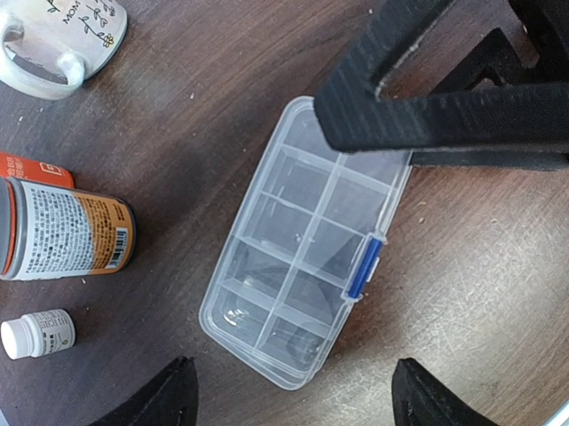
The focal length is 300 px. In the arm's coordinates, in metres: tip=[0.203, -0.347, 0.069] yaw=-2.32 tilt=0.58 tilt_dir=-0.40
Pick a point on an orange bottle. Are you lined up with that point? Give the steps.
Orange bottle: at (38, 170)
Going straight down, the gripper lands at: (318, 336)
Error right in the image: about -0.198 m
Error up in the image: about 0.098 m
Image right, in the arm's axes = (cos(yaw), sin(yaw)) = (cos(-2.32), sin(-2.32)) = (-0.681, -0.732)
Image up, in the arm's axes = (-sin(yaw), cos(yaw)) = (0.732, -0.681)
Move = error right * image right + error up * image up = -0.198 * (-0.681, -0.732) + 0.098 * (0.732, -0.681) = (0.207, 0.078) m
Target = tip + move = (0.203, -0.347) + (0.207, 0.078) = (0.410, -0.269) m
Distance to move = sqrt(0.207^2 + 0.078^2) = 0.221 m
Lined up (within 0.02 m)? 0.221 >= 0.02, so no
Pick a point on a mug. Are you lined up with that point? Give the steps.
Mug: at (68, 37)
Going straight down, the gripper lands at: (318, 336)
Error right in the image: about -0.177 m
Error up in the image: about 0.199 m
Image right, in the arm's axes = (cos(yaw), sin(yaw)) = (cos(-2.32), sin(-2.32)) = (-0.681, -0.732)
Image up, in the arm's axes = (-sin(yaw), cos(yaw)) = (0.732, -0.681)
Move = error right * image right + error up * image up = -0.177 * (-0.681, -0.732) + 0.199 * (0.732, -0.681) = (0.266, -0.006) m
Target = tip + move = (0.203, -0.347) + (0.266, -0.006) = (0.469, -0.353) m
Distance to move = sqrt(0.266^2 + (-0.006)^2) = 0.266 m
Lined up (within 0.02 m)? 0.266 >= 0.02, so no
